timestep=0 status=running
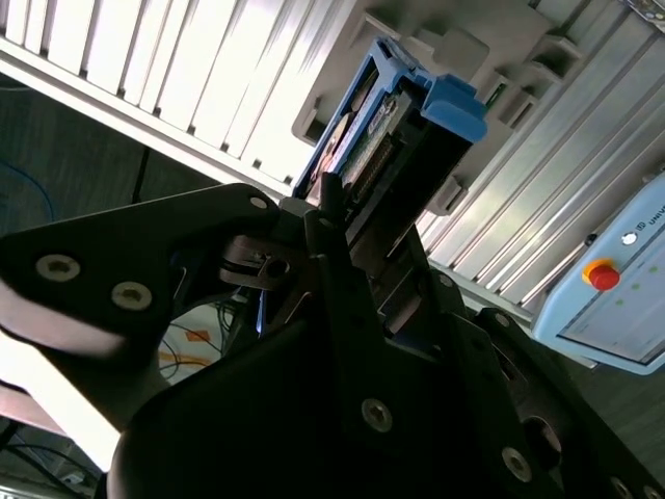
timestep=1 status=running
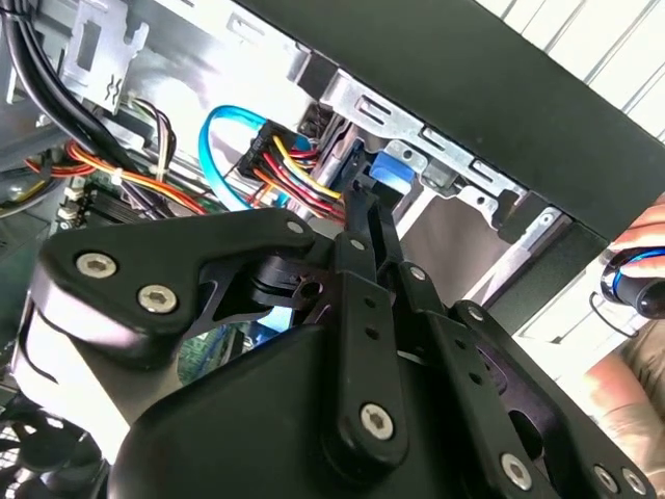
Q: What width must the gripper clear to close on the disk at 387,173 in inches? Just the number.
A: 0.4
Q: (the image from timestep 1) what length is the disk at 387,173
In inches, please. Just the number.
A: 0.7
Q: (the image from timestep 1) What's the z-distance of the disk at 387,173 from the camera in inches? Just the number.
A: 6.1
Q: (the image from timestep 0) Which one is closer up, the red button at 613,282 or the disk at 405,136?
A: disk
